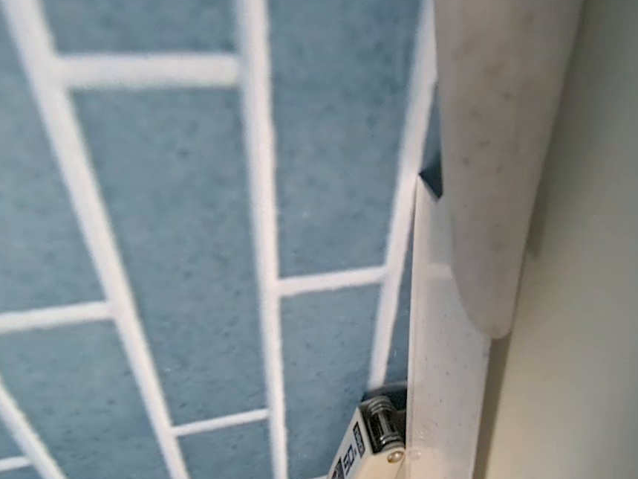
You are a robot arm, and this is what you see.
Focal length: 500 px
Looking through the camera, the surface at column 55, row 448 is about 180 mm away.
Comparing the surface at column 256, row 381 with the surface at column 269, row 274, the object at greater depth is the surface at column 256, row 381.
A string stretched from the surface at column 256, row 381 to the surface at column 376, row 112 would measure 102 mm.
The distance from the camera to the surface at column 286, row 171 is 133 mm.
Relative to the camera, the surface at column 263, row 216 sits at a depth of 140 mm.
The estimated depth of the surface at column 376, row 112 from the camera is 128 mm.
The surface at column 310, row 62 sits 118 mm from the camera.
As the crow flies, the surface at column 269, row 274 to the surface at column 286, row 171 is 33 mm.
